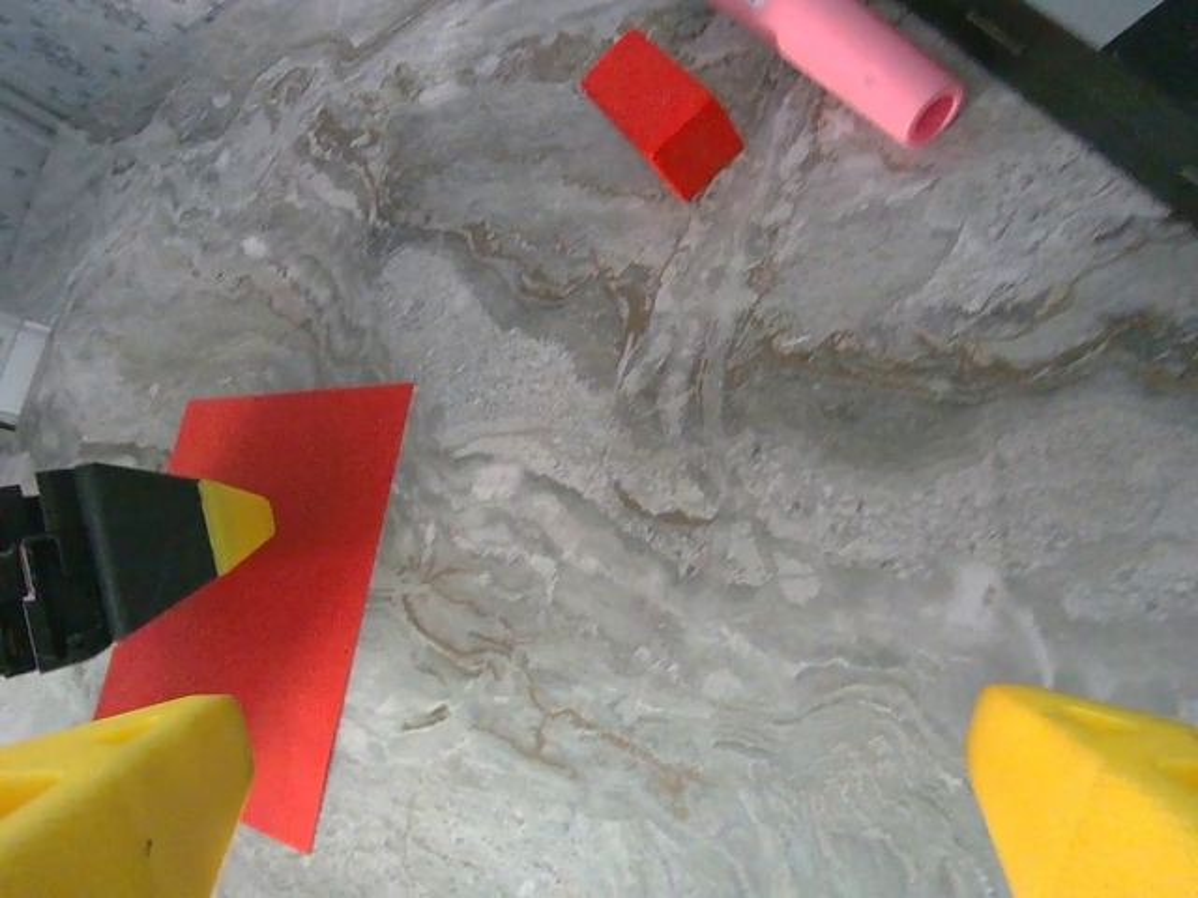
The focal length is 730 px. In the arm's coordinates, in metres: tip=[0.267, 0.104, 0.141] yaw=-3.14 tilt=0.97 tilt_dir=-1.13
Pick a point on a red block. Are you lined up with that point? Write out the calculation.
Red block: pixel (650, 98)
Going straight down, the gripper lands at: (862, 736)
Offset right in the picture ≈ -0.032 m
Offset up in the picture ≈ 0.213 m
Picture right, in the arm's axes = (cos(yaw), sin(yaw)) = (cos(-3.14), sin(-3.14)) = (-1.000, -0.002)
Picture up, in the arm's axes = (-sin(yaw), cos(yaw)) = (0.002, -1.000)
Move = offset right × picture right + offset up × picture up = -0.032 × (-1.000, -0.002) + 0.213 × (0.002, -1.000) = (0.032, -0.213) m
Target = tip + move = (0.267, 0.104) + (0.032, -0.213) = (0.299, -0.109) m
Length of the move = √(0.032² + (-0.213)²) = 0.215 m
Lined up (within 0.02 m)? 0.215 ≥ 0.02, so no
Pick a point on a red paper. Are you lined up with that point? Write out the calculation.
Red paper: pixel (268, 635)
Going straight down, the gripper lands at: (862, 736)
Offset right in the picture ≈ -0.259 m
Offset up in the picture ≈ 0.050 m
Picture right, in the arm's axes = (cos(yaw), sin(yaw)) = (cos(-3.14), sin(-3.14)) = (-1.000, -0.002)
Picture up, in the arm's axes = (-sin(yaw), cos(yaw)) = (0.002, -1.000)
Move = offset right × picture right + offset up × picture up = -0.259 × (-1.000, -0.002) + 0.050 × (0.002, -1.000) = (0.259, -0.049) m
Target = tip + move = (0.267, 0.104) + (0.259, -0.049) = (0.526, 0.055) m
Length of the move = √(0.259² + (-0.049)²) = 0.264 m
Lined up (within 0.02 m)? 0.264 ≥ 0.02, so no
